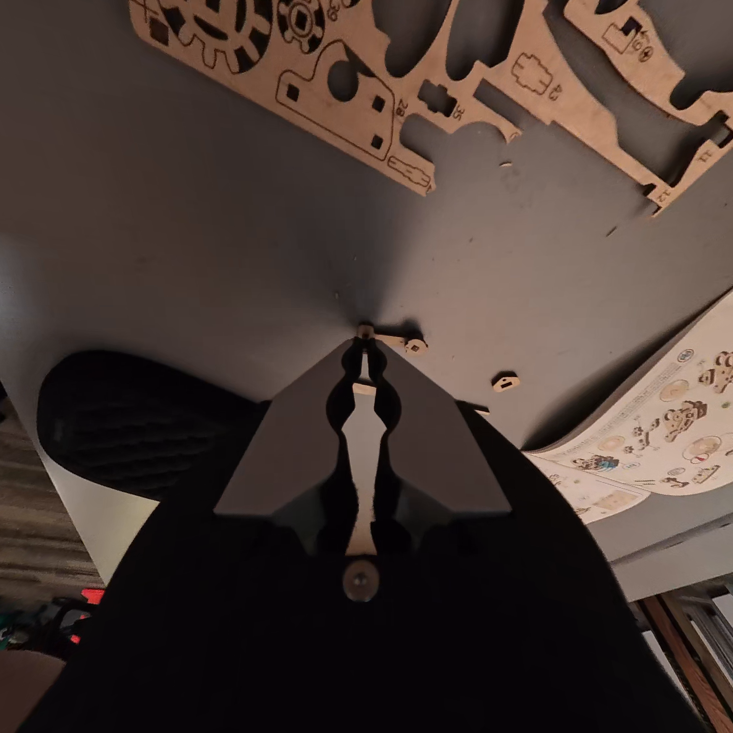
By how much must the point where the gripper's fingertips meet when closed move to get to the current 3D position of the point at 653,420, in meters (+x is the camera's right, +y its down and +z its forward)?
(0.173, 0.045, 0.030)

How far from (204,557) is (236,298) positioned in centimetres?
11.7

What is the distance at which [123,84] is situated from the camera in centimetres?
9.8

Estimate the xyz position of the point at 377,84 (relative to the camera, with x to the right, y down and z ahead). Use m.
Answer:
(0.003, -0.086, 0.094)

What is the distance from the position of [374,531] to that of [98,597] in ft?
12.07

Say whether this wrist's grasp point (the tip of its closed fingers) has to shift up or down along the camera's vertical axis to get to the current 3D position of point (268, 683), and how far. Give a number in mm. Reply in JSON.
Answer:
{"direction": "down", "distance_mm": 55}

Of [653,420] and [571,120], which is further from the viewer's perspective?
[653,420]

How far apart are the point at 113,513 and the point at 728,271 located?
0.46 meters

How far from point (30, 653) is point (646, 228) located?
1.190 ft

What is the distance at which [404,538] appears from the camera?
6.74 inches

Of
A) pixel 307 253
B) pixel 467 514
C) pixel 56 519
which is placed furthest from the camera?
pixel 56 519

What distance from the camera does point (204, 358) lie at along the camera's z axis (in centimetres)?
17.1

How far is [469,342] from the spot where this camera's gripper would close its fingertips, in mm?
57

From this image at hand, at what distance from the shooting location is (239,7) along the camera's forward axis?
0.08 metres

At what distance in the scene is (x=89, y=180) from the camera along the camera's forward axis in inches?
4.53

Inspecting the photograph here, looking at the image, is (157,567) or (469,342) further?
(469,342)

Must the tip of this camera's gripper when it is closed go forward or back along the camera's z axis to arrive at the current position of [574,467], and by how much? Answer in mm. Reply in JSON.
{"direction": "forward", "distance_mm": 75}

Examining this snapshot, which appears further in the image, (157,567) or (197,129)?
(197,129)

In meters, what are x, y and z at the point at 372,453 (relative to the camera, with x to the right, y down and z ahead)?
(0.004, 0.065, 0.229)

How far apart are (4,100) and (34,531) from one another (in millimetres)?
2867

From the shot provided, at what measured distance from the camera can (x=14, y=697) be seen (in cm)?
14.4

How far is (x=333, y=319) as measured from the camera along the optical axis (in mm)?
154

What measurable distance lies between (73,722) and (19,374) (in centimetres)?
21.8

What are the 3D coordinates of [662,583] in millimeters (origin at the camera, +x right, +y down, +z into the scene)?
(412, 302, 428)

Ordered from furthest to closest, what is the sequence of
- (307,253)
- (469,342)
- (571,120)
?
1. (469,342)
2. (307,253)
3. (571,120)

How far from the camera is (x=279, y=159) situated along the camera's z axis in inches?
4.37

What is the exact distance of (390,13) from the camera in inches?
3.43
